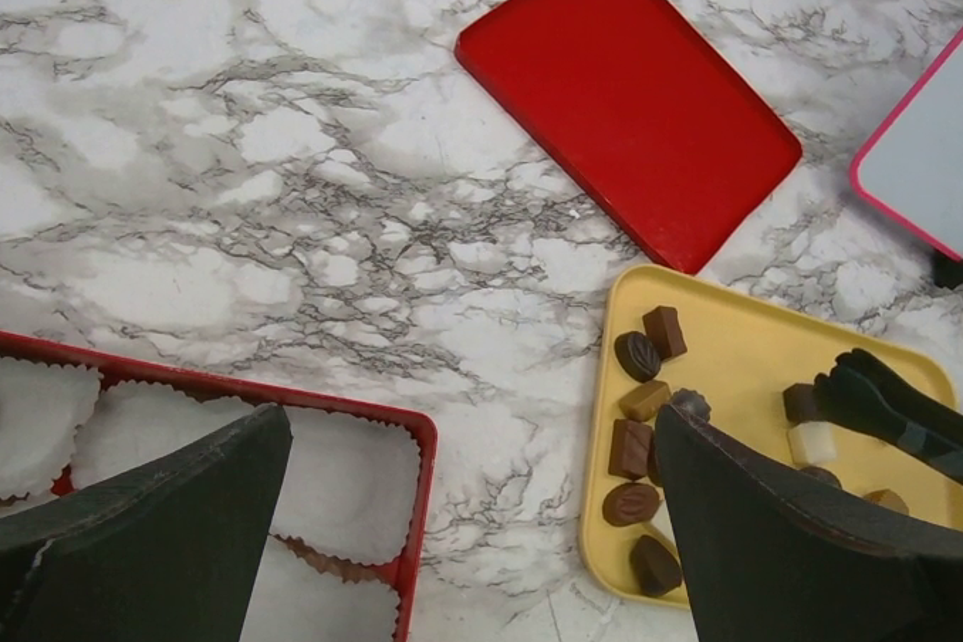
- If the gripper moved right, as seen from its wrist camera, would that carry it toward the dark brown oval chocolate at (634, 500)?
A. no
B. yes
- B
- Taking leftward in the camera view as positive, is the sideways position of the dark brown oval chocolate at (634, 500) minus that of the gripper negative or positive?
A. positive
B. negative
- B
